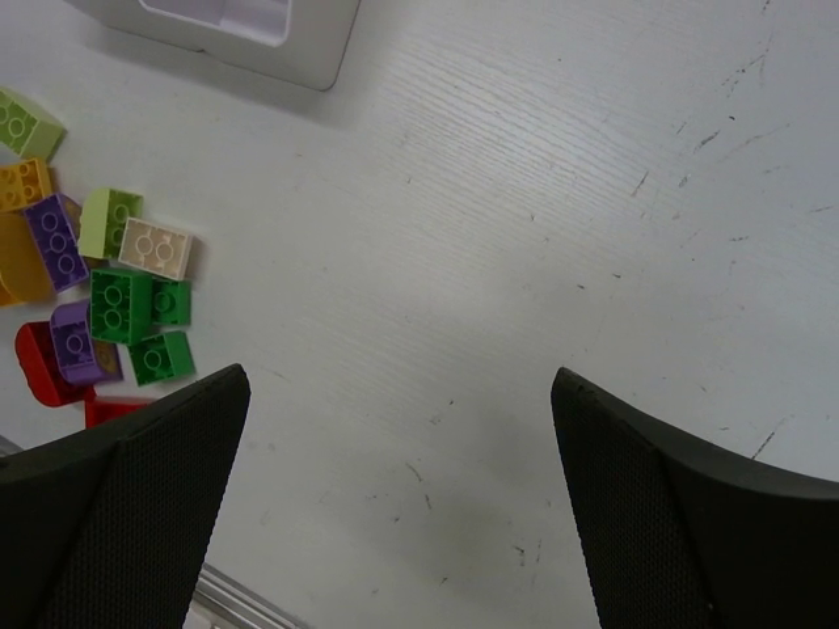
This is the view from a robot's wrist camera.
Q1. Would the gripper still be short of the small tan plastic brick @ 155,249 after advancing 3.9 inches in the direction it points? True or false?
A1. True

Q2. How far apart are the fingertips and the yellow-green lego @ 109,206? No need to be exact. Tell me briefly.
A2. The Euclidean distance from the gripper fingertips to the yellow-green lego @ 109,206 is 11 inches.

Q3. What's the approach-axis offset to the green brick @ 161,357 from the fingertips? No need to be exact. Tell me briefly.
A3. The along-axis distance from the fingertips to the green brick @ 161,357 works out to 5 inches.

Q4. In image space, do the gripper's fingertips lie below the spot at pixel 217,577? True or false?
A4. False.

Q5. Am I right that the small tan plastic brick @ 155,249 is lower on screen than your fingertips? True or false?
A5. False.

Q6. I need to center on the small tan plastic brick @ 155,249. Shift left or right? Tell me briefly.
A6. Horizontally, the small tan plastic brick @ 155,249 is offset from the gripper to the left.

